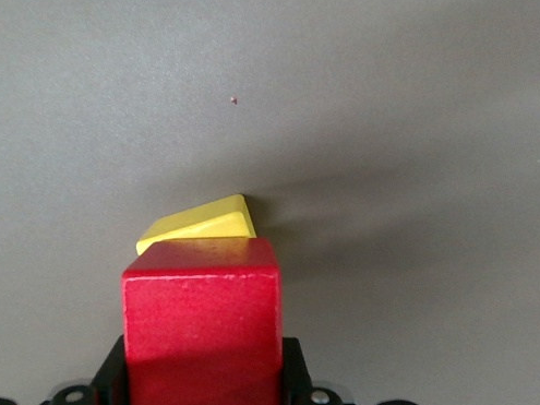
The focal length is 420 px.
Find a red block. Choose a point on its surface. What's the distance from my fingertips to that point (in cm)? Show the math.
Where the fingertips would meet: at (208, 359), depth ≈ 16.4 cm
Red block: at (201, 298), depth ≈ 13.0 cm
Forward = object depth - fingertip depth = 13.0 - 16.4 = -3.4 cm
Right of the fingertips ≈ 0.0 cm
Down from the fingertips ≈ -3.2 cm
Total distance = sqrt(forward^2 + right^2 + down^2) = sqrt((-3.4)^2 + 0.0^2 + (-3.2)^2) = 4.7 cm
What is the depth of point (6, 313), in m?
0.245
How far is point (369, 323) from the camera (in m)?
0.244
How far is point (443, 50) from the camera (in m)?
0.216
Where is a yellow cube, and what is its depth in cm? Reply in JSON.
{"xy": [223, 218], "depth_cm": 18.9}
